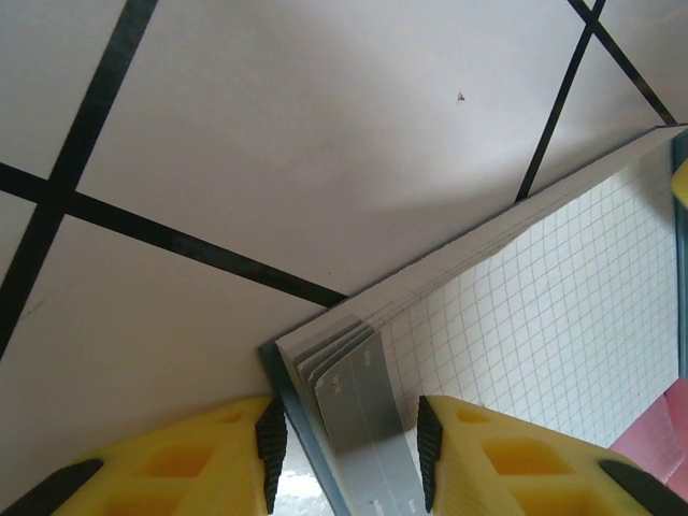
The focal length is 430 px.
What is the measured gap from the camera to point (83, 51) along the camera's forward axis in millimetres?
66

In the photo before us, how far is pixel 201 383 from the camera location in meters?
0.084

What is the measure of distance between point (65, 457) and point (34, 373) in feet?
0.055

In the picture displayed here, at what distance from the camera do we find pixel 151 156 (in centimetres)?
7.3

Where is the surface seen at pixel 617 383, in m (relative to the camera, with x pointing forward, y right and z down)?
(0.144, 0.094, 0.042)

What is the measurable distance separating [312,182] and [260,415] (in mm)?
47

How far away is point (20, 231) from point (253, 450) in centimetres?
5.2

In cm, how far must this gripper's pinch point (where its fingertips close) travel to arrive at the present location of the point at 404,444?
1.5

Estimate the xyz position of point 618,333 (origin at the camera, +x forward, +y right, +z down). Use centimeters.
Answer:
(13.8, 9.0, 2.4)

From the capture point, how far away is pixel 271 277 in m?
0.088

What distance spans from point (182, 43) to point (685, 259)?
16.7 centimetres

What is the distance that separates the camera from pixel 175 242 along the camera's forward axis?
0.078 metres

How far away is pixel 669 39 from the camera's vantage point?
0.139 m

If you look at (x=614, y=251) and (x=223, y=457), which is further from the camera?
(x=614, y=251)

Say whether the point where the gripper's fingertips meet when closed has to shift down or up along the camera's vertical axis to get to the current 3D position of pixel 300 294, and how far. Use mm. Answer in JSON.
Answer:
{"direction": "up", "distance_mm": 27}

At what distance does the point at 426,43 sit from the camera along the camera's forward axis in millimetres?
96

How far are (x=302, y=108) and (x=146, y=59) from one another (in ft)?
0.094

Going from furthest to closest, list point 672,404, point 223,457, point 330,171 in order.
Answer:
1. point 672,404
2. point 330,171
3. point 223,457

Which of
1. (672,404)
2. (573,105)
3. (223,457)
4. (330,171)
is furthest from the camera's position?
(672,404)

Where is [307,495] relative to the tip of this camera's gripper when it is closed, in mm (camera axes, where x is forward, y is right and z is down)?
(8, -10, 22)

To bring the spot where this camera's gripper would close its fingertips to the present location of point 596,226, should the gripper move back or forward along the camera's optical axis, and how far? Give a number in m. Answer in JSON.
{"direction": "forward", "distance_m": 0.026}

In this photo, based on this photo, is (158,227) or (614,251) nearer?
(158,227)

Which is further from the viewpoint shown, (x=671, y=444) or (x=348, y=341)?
(x=671, y=444)

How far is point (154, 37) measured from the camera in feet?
0.231

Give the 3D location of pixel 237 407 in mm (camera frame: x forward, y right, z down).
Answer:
(82, -20, 29)

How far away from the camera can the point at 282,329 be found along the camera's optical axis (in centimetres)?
9.1
